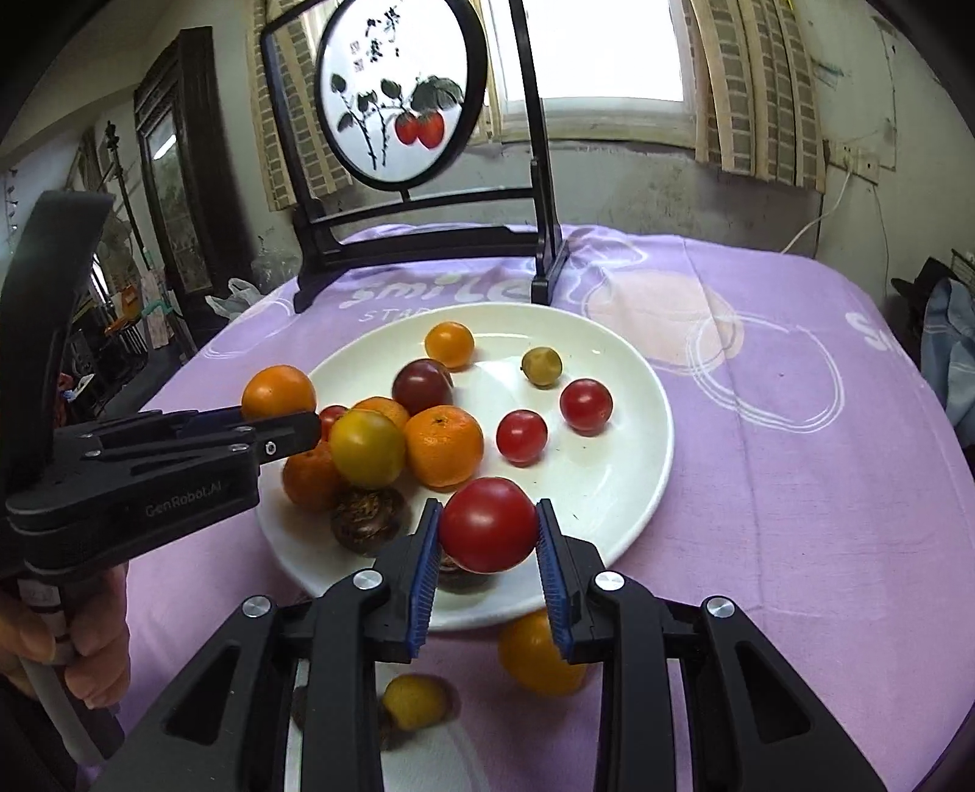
Working up from the photo's lower edge, would the glossy red cherry tomato at (487, 523) be met sooner than the yellow-orange fruit at (540, 655)? no
Suppose the wrist-camera picture is spun 180 degrees. Of the glossy red cherry tomato at (487, 523) or the yellow-orange fruit at (540, 655), which ends up closer to the image's bottom? the glossy red cherry tomato
